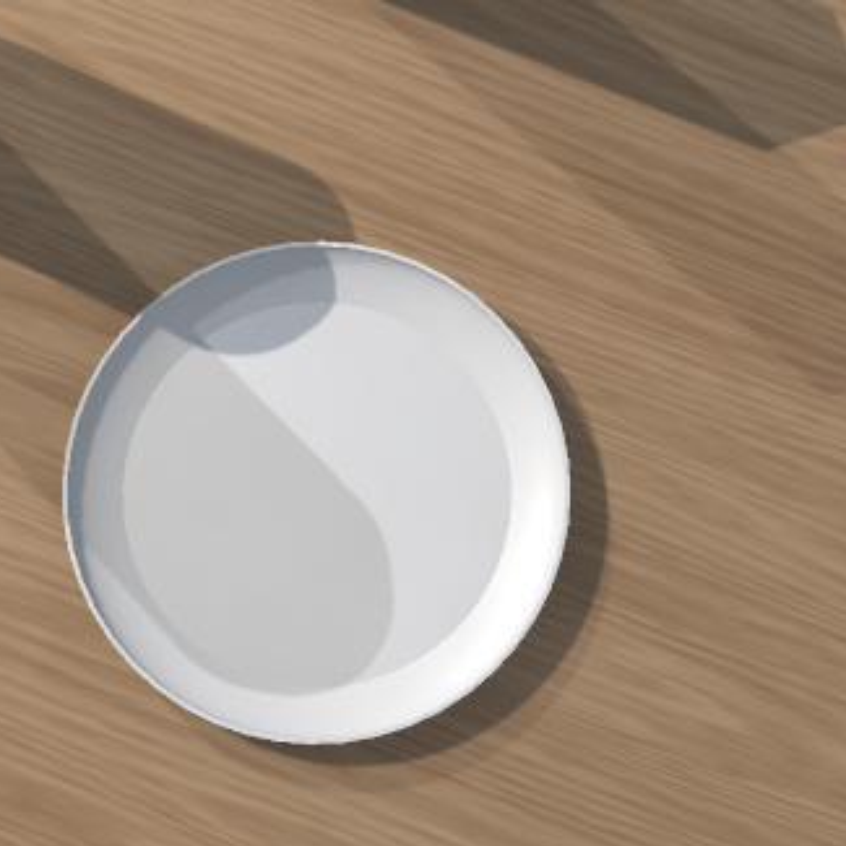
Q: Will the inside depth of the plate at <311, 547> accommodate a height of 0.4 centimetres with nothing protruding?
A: Yes.
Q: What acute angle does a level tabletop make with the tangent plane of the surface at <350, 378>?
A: 0 degrees.
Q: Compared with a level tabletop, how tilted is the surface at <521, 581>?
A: 25 degrees.
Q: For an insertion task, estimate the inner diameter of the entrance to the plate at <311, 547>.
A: 13.0 centimetres.
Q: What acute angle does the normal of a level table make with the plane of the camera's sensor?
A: 80 degrees.
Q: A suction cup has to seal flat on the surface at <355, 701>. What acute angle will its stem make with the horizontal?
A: 69 degrees.
